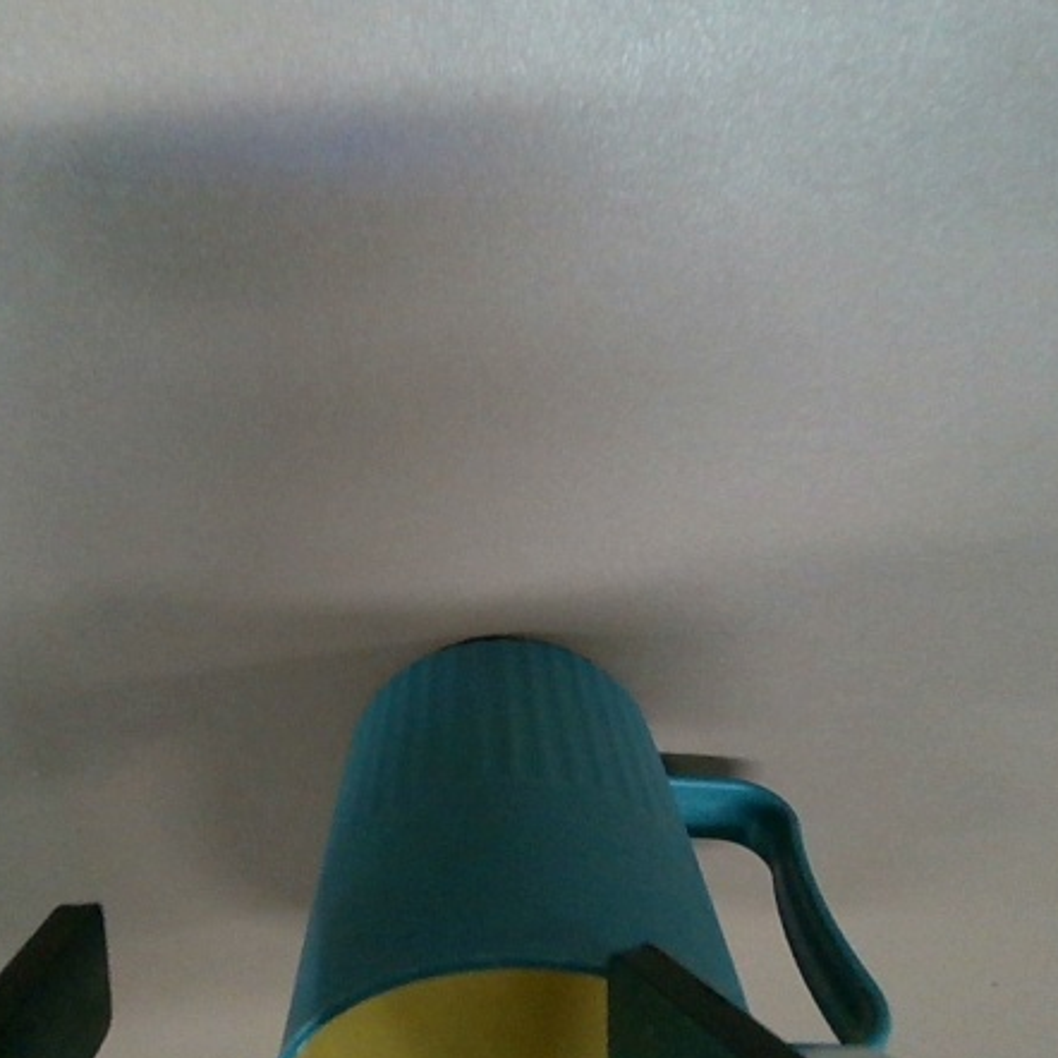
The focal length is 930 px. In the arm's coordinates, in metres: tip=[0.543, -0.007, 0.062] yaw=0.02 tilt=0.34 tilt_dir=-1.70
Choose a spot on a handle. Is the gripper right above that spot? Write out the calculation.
Handle: at (750, 815)
Where the gripper would land: (373, 915)
Offset right in the picture ≈ 0.085 m
Offset up in the picture ≈ -0.023 m (as if seen from straight overhead; perspective puts the point's pixel above the landing spot)
Picture right, in the arm's axes = (cos(yaw), sin(yaw)) = (cos(0.02), sin(0.02)) = (1.000, 0.020)
Picture up, in the arm's axes = (-sin(yaw), cos(yaw)) = (-0.020, 1.000)
Move = offset right × picture right + offset up × picture up = 0.085 × (1.000, 0.020) + (-0.023) × (-0.020, 1.000) = (0.085, -0.021) m
Goal = tip + move = (0.543, -0.007) + (0.085, -0.021) = (0.628, -0.028) m
Length of the move = √(0.085² + (-0.021)²) = 0.088 m
Lined up (within 0.02 m)? 0.088 ≥ 0.02, so no
